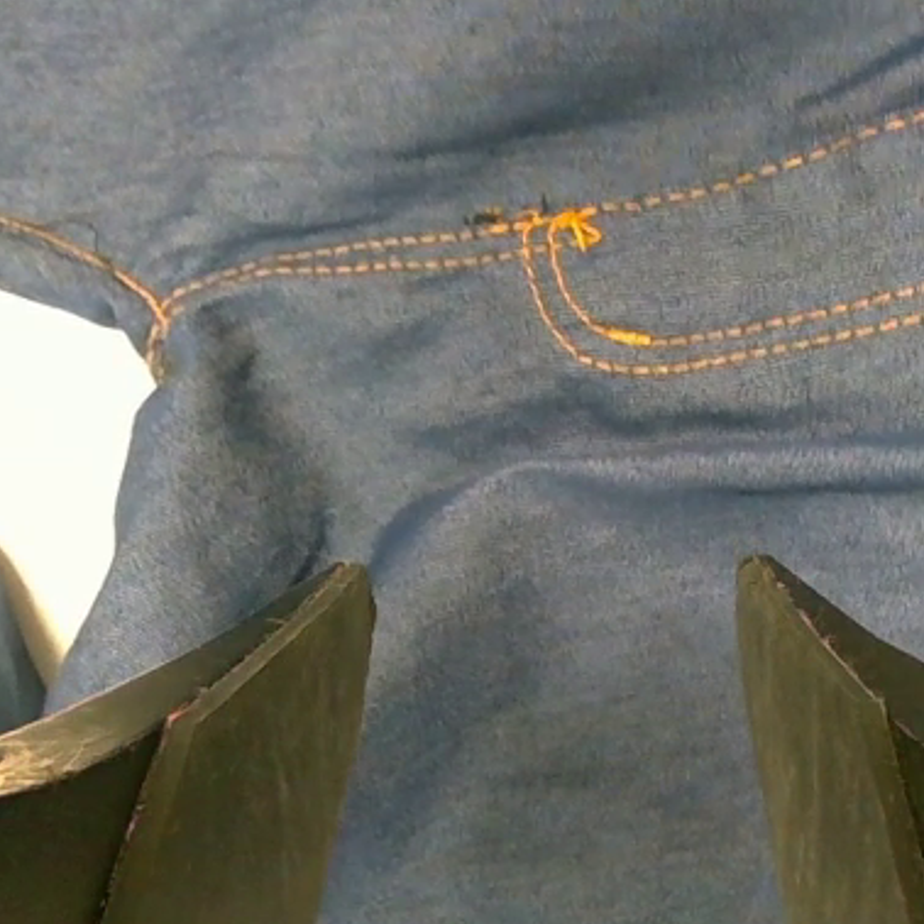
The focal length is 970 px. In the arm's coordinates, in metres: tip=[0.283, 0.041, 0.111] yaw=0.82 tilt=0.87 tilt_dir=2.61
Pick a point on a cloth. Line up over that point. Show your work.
Cloth: at (656, 84)
Going straight down, the gripper lands at: (657, 525)
Offset right in the picture ≈ 0.002 m
Offset up in the picture ≈ 0.102 m
Picture right, in the arm's axes = (cos(yaw), sin(yaw)) = (cos(0.82), sin(0.82)) = (0.682, 0.731)
Picture up, in the arm's axes = (-sin(yaw), cos(yaw)) = (-0.731, 0.682)
Move = offset right × picture right + offset up × picture up = 0.002 × (0.682, 0.731) + 0.102 × (-0.731, 0.682) = (-0.073, 0.071) m
Target = tip + move = (0.283, 0.041) + (-0.073, 0.071) = (0.210, 0.112) m
Length of the move = √((-0.073)² + 0.071²) = 0.102 m
Already lined up (within 0.02 m)? 0.102 ≥ 0.02, so no
